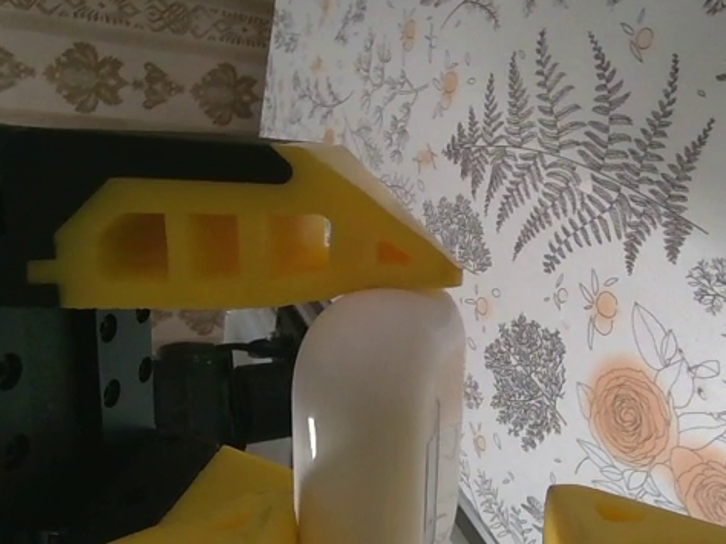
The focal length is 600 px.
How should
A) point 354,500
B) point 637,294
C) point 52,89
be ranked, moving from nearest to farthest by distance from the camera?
point 354,500, point 637,294, point 52,89

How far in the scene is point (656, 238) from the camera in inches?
8.21

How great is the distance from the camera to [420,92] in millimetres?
351

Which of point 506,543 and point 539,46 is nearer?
point 539,46

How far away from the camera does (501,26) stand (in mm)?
283

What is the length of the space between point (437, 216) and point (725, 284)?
174 mm

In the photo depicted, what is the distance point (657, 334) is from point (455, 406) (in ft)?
0.466

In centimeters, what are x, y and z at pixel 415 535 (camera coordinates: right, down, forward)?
(0.8, 4.1, 9.1)

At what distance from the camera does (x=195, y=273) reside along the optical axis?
93mm

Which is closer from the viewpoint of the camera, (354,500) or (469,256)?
(354,500)

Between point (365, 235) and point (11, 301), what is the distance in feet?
0.171

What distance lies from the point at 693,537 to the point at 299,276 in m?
0.065

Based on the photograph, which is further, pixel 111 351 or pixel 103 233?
pixel 111 351

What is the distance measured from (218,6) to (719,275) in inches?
23.18

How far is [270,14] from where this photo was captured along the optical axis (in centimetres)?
65.8

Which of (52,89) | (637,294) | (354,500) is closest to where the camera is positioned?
(354,500)

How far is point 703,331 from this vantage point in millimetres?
192

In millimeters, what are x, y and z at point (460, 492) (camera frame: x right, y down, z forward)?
(54, 122, 326)

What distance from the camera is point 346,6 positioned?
0.437m

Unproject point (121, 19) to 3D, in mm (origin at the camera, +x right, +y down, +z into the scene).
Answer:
(-235, -247, 609)

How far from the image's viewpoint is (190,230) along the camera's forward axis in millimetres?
93

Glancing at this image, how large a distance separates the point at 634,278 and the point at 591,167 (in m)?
0.049

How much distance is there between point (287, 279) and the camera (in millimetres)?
96
